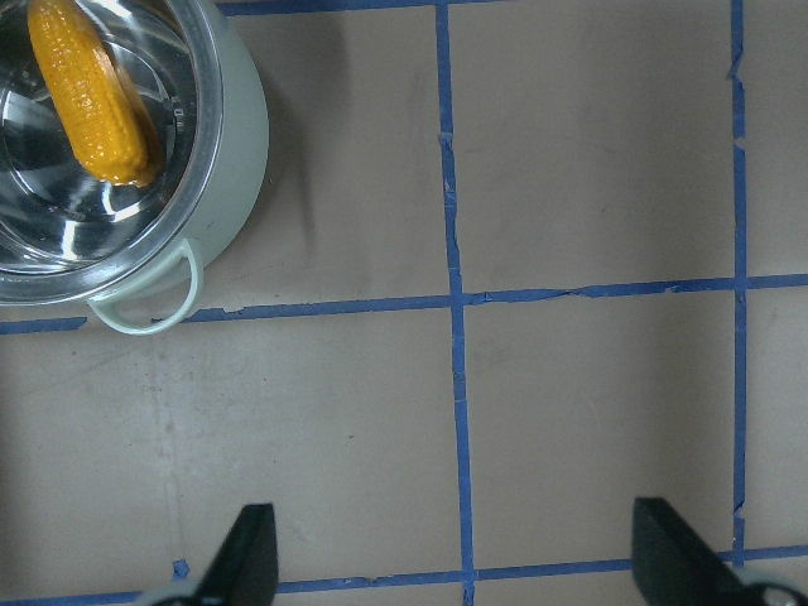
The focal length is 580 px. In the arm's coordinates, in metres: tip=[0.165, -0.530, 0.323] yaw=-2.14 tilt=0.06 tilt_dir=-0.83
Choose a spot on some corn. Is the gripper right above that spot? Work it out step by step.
Corn: at (95, 95)
Going straight down, the gripper lands at: (417, 360)
Offset right in the image ~ -0.207 m
Offset up in the image ~ 0.188 m
Image right, in the arm's axes = (cos(yaw), sin(yaw)) = (cos(-2.14), sin(-2.14)) = (-0.539, -0.842)
Image up, in the arm's axes = (-sin(yaw), cos(yaw)) = (0.842, -0.539)
Move = offset right * image right + offset up * image up = -0.207 * (-0.539, -0.842) + 0.188 * (0.842, -0.539) = (0.270, 0.073) m
New position = tip + move = (0.165, -0.530) + (0.270, 0.073) = (0.435, -0.457) m
Distance to move = sqrt(0.270**2 + 0.073**2) = 0.280 m
Lined up (within 0.02 m)? 0.280 >= 0.02, so no
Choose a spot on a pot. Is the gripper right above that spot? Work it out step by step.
Pot: at (235, 164)
Going straight down, the gripper lands at: (417, 360)
Offset right in the image ~ -0.114 m
Offset up in the image ~ 0.139 m
Image right, in the arm's axes = (cos(yaw), sin(yaw)) = (cos(-2.14), sin(-2.14)) = (-0.539, -0.842)
Image up, in the arm's axes = (-sin(yaw), cos(yaw)) = (0.842, -0.539)
Move = offset right * image right + offset up * image up = -0.114 * (-0.539, -0.842) + 0.139 * (0.842, -0.539) = (0.178, 0.021) m
New position = tip + move = (0.165, -0.530) + (0.178, 0.021) = (0.343, -0.509) m
Distance to move = sqrt(0.178**2 + 0.021**2) = 0.179 m
Lined up (within 0.02 m)? 0.179 >= 0.02, so no
